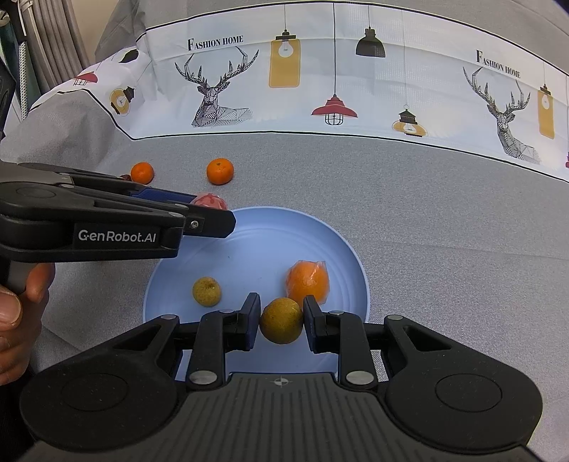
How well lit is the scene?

The scene is brightly and fairly evenly lit.

Of the small yellow fruit near (206, 291) and the surface at (338, 169), which lies nearer to the camera?

The small yellow fruit near (206, 291)

Camera distance of the round yellow-brown fruit near (282, 325)? No need to be exact.

12cm

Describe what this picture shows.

A black gripper pinches a small round fruit over a blue plate holding other fruit, while a second gripper held by a hand reaches in from the left, all on a grey surface with a deer-and-lamp patterned border at the back.

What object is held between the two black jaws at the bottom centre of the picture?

It is a small, round, yellow-brown fruit.

